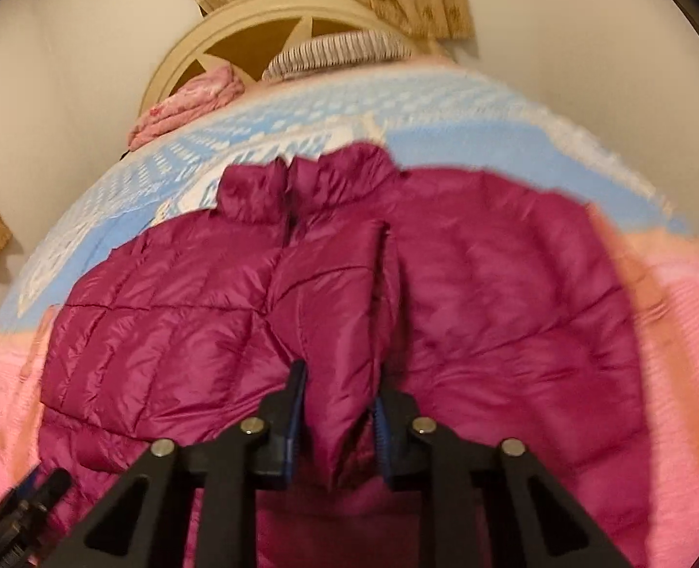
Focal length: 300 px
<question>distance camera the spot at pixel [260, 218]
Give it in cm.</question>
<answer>26.6 centimeters</answer>
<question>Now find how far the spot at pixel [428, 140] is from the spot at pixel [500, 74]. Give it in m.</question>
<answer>1.627 meters</answer>
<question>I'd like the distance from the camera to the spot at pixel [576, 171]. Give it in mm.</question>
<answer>289 millimeters</answer>
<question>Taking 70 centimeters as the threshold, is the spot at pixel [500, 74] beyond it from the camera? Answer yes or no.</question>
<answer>yes</answer>
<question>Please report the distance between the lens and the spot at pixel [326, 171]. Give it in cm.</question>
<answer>26.3 centimeters</answer>
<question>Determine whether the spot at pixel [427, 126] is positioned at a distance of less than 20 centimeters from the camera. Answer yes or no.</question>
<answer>no</answer>
